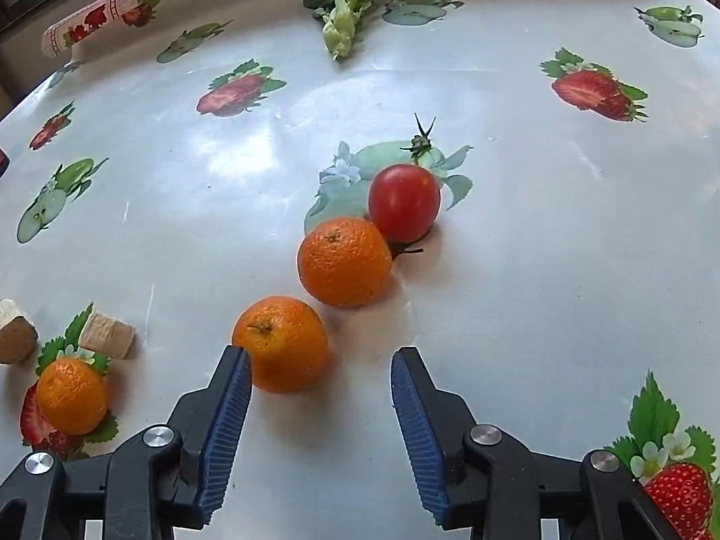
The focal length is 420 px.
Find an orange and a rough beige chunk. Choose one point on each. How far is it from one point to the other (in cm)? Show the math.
Orange: at (283, 335), depth ≈ 13.8 cm
Rough beige chunk: at (9, 338), depth ≈ 17.8 cm
Difference in the image plane ≈ 15.8 cm
Depth difference = 17.8 − 13.8 = 4.0 cm
Total distance = √(difference in the image plane² + depth difference²) = √(15.8² + 4.0²) = 16.3 cm
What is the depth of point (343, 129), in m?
0.243
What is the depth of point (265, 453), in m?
0.139
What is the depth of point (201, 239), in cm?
21.5
